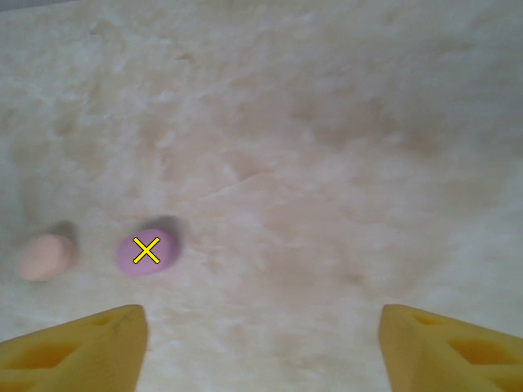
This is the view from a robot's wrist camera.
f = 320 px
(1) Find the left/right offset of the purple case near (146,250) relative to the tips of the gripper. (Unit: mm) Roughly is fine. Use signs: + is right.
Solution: -108
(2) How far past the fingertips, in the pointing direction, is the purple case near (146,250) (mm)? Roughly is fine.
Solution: 182
